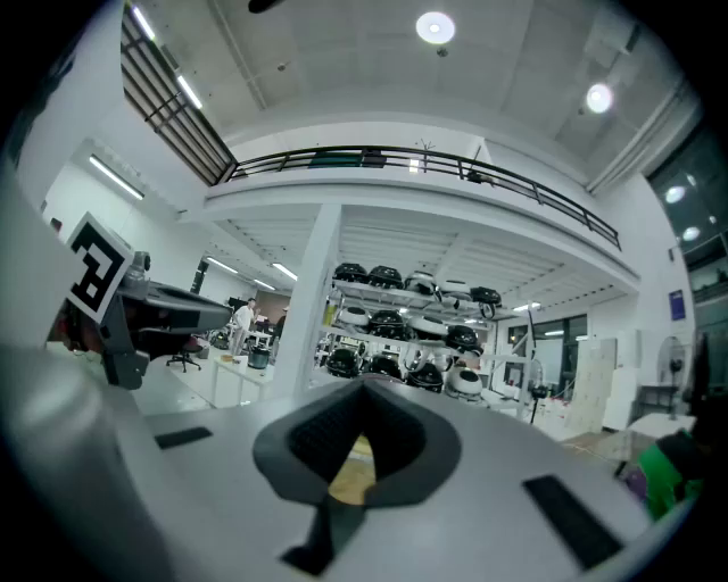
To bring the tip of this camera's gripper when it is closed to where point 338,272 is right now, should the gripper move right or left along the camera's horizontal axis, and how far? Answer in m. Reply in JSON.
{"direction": "left", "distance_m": 0.230}

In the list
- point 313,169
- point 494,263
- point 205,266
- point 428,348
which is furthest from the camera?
point 205,266

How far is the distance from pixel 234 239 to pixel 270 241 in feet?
2.37

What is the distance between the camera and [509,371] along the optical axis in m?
4.71

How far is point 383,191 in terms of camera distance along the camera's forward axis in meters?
1.60

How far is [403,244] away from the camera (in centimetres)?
256.0

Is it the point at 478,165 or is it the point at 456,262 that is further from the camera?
the point at 456,262

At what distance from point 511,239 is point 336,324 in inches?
79.67

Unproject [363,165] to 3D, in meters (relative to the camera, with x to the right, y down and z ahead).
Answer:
(-0.020, -1.729, 2.009)

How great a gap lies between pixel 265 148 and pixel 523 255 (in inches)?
214.99

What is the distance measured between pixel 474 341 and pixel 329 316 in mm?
1273

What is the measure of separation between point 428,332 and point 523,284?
10.057 feet

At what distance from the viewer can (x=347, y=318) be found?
1455 millimetres

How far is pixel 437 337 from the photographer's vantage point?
132.0 cm

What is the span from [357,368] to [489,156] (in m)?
3.88

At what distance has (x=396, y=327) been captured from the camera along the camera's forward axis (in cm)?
140.1

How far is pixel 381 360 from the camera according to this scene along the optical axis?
1.48 m

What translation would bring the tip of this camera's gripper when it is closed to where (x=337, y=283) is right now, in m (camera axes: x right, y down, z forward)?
(-0.236, -0.136, 1.385)

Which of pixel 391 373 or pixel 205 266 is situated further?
pixel 205 266

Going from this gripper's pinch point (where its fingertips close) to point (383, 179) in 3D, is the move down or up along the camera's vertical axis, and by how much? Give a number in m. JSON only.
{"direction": "up", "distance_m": 1.191}

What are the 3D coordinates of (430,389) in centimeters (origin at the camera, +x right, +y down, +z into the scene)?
(54.1, 79.6, 126.0)

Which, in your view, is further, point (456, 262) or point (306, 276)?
point (456, 262)

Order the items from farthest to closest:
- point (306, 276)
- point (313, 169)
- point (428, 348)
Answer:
point (313, 169), point (306, 276), point (428, 348)

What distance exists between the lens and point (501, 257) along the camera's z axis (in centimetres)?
221.5

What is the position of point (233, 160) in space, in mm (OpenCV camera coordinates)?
(-2421, -2446, 2233)

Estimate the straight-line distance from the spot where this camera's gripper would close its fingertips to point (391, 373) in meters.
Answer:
1.45

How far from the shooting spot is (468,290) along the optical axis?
1.36 metres
